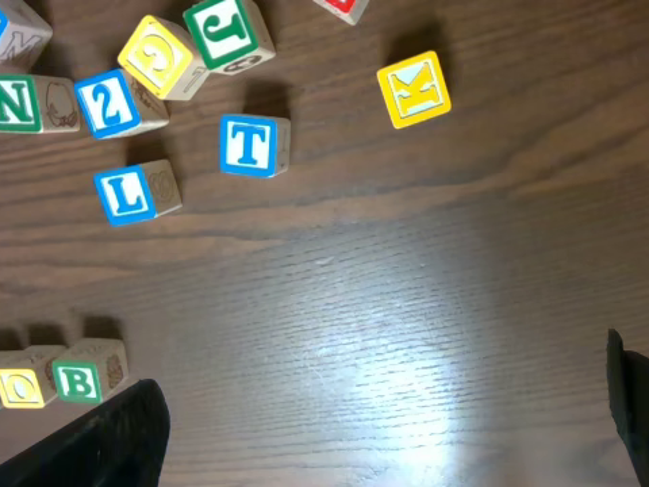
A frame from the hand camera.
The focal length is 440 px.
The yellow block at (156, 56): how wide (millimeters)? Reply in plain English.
The width of the yellow block at (156, 56) is 31 mm.
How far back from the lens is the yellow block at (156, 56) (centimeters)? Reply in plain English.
The distance between the lens and the yellow block at (156, 56) is 22.2 cm.
